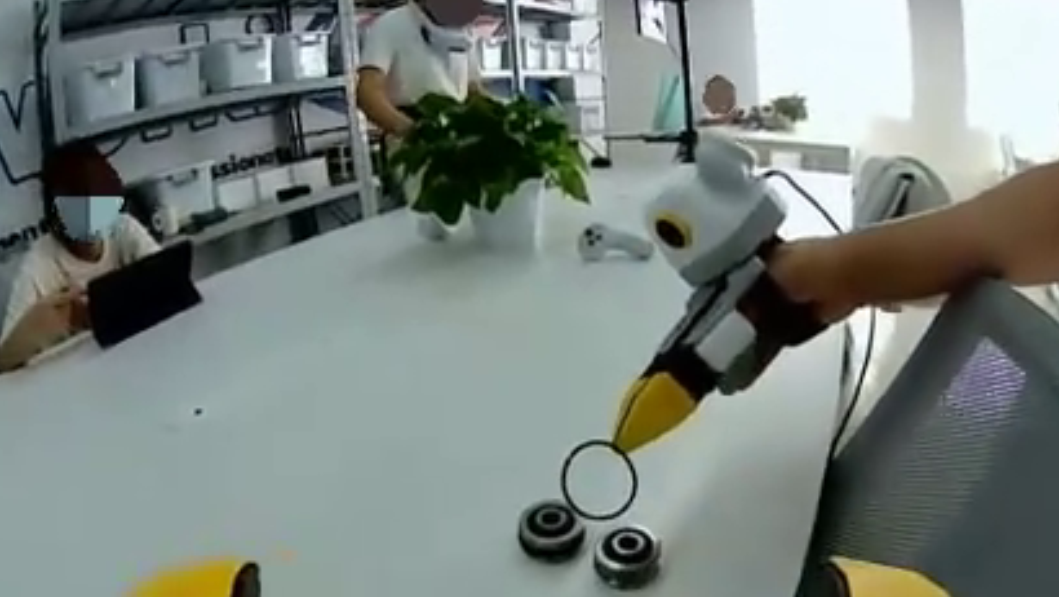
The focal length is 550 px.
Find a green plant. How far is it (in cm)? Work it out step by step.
Position in the image: (476, 151)
Edge pixels: (392, 167), (570, 136)
Size in pixels = sqrt((570 - 392)^2 + (167 - 136)^2) = 181 px
True size ≈ 32.7 cm
Depth = focal length * true size / size in pixels = 550 * 32.7 / 181 = 99.4 cm
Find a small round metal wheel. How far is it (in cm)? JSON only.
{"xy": [626, 556], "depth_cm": 30.1}
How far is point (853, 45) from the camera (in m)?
4.43
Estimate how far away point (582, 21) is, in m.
4.61
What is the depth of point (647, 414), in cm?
28.6
